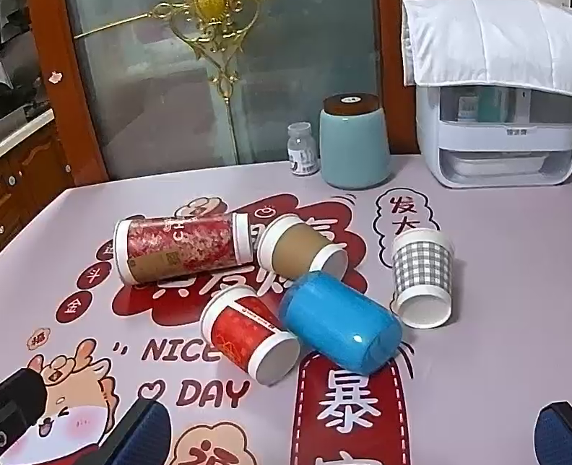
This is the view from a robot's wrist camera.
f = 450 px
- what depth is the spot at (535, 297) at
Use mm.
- Its depth is about 432 millimeters.
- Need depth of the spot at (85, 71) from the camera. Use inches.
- Around 32.9 inches.
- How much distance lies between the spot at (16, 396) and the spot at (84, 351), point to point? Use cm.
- Straight line: 38.7 centimeters.
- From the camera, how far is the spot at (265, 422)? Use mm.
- Close to 363 millimeters.
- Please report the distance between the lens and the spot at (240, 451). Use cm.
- 34.0 centimeters from the camera.
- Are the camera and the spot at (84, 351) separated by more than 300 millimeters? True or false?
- true
